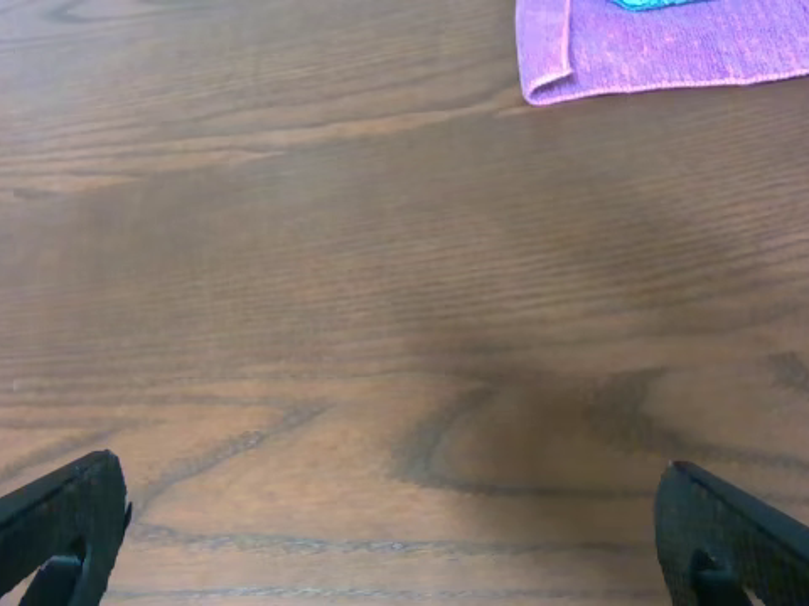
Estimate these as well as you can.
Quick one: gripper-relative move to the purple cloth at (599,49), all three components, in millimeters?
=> 135 millimeters to the right, then 73 millimeters up, then 314 millimeters forward
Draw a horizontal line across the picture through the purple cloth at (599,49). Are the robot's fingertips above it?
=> no
